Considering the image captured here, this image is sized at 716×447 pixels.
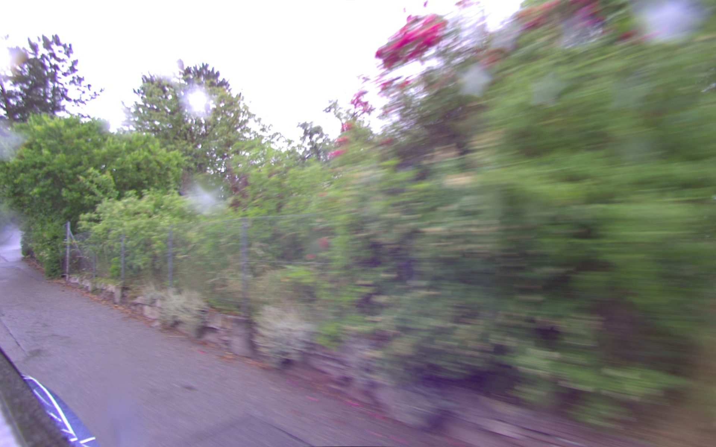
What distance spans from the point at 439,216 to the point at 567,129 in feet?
3.31

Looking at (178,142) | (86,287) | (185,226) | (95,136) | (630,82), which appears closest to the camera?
(630,82)

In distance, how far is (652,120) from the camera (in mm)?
1969

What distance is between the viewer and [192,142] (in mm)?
21298

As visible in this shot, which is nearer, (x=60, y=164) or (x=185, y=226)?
(x=185, y=226)

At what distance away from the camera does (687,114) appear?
2014 millimetres

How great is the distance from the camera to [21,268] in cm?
1546

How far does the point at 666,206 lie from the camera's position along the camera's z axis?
5.60ft

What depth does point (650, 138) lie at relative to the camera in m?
1.99

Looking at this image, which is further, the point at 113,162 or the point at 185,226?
the point at 113,162

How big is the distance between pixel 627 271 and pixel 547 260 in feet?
1.25

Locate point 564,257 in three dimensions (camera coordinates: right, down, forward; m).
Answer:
(1.21, 0.19, 2.12)

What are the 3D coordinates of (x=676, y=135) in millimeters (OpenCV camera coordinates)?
(1633, -424, 1877)

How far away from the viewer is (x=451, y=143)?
3641mm

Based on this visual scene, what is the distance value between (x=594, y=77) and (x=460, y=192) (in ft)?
3.34

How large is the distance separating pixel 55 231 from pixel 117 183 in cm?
216

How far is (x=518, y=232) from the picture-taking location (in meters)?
2.22

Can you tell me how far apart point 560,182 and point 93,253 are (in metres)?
10.8

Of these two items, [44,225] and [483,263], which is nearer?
[483,263]

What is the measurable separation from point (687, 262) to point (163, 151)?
13940 millimetres

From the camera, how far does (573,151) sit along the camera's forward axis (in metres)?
2.20

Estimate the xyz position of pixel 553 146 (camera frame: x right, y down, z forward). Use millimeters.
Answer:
(1289, -472, 2381)

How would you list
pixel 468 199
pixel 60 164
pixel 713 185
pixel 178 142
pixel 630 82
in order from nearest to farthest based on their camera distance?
pixel 713 185, pixel 630 82, pixel 468 199, pixel 60 164, pixel 178 142
